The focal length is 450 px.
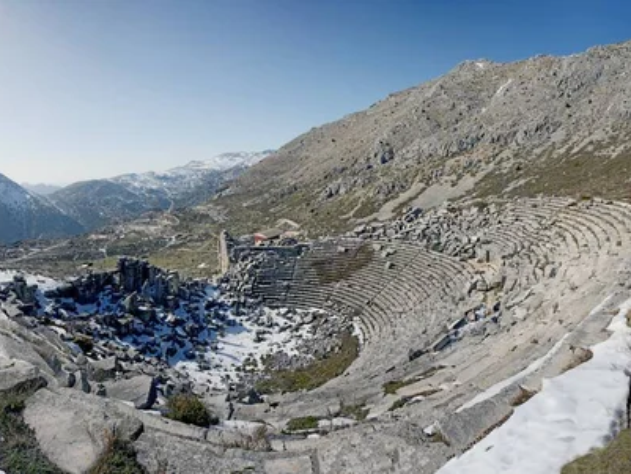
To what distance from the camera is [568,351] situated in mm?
8713

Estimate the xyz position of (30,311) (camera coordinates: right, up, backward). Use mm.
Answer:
(-12706, -3316, -20950)

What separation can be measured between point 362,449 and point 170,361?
1862cm

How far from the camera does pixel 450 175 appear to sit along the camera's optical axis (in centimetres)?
6176

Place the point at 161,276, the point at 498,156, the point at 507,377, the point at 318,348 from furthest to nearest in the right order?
1. the point at 498,156
2. the point at 161,276
3. the point at 318,348
4. the point at 507,377

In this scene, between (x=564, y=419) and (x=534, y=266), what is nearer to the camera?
(x=564, y=419)

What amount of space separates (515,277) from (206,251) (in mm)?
57460

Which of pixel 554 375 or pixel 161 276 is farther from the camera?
pixel 161 276

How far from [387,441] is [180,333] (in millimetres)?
21866

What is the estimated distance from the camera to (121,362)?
59.8 ft

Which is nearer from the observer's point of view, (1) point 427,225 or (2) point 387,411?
(2) point 387,411

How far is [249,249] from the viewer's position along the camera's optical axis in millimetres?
40955

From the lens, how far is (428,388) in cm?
1177

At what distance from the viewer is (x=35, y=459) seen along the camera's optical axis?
6.59 metres

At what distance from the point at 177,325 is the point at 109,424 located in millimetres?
20950

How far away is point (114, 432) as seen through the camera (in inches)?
280

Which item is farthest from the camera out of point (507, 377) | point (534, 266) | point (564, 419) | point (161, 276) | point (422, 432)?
point (161, 276)

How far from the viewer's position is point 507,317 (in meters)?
16.5

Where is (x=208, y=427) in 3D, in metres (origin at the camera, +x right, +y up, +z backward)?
(-2.03, -3.64, -8.79)

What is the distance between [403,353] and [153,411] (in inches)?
466

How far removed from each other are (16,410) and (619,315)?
39.8 feet

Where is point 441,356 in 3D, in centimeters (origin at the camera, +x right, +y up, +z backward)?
(436, -413, -1545)

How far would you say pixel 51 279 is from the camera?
2727cm
